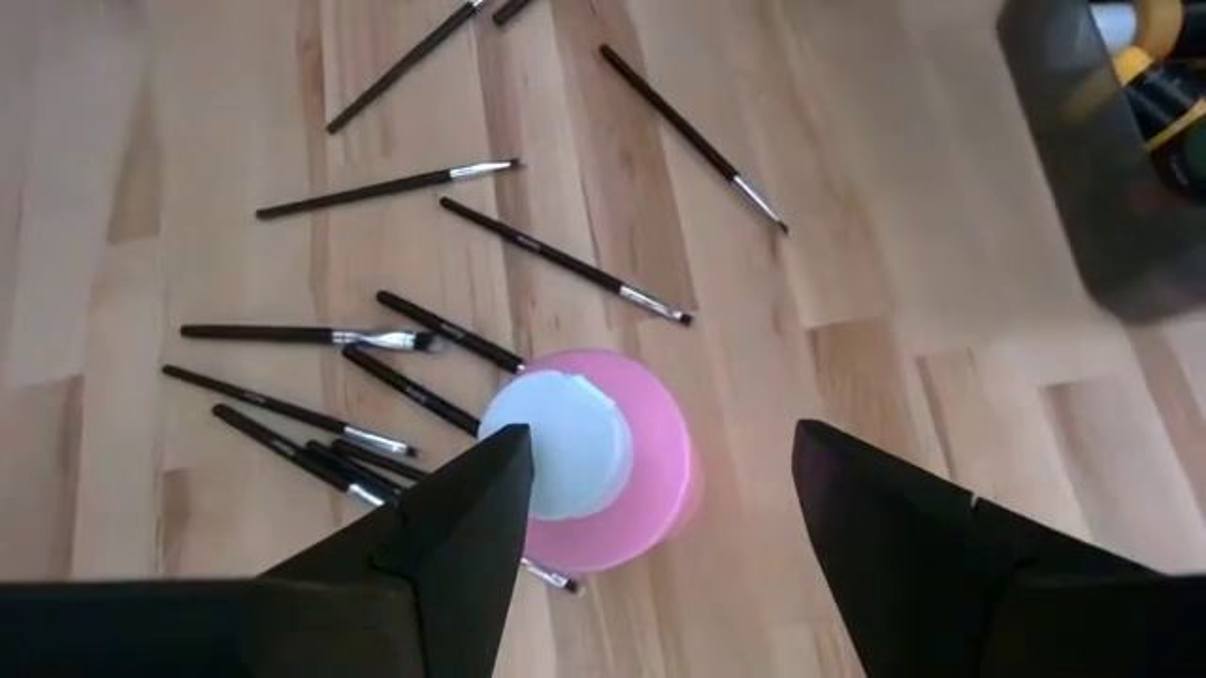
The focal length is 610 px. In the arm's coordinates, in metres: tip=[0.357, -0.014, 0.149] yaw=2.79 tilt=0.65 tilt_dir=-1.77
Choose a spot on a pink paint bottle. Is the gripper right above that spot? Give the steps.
Pink paint bottle: pixel (575, 452)
Spot straight below the gripper: (685, 487)
Error right in the image: about -0.019 m
Error up in the image: about -0.002 m
Image right, in the arm's axes = (cos(yaw), sin(yaw)) = (cos(2.79), sin(2.79)) = (-0.939, 0.344)
Image up, in the arm's axes = (-sin(yaw), cos(yaw)) = (-0.344, -0.939)
Move = error right * image right + error up * image up = -0.019 * (-0.939, 0.344) + (-0.002) * (-0.344, -0.939) = (0.019, -0.005) m
New position = tip + move = (0.357, -0.014) + (0.019, -0.005) = (0.376, -0.019) m
Length of the move = sqrt(0.019^2 + (-0.005)^2) = 0.01965 m
Lined up (within 0.02 m)? 0.01965 < 0.02, so yes
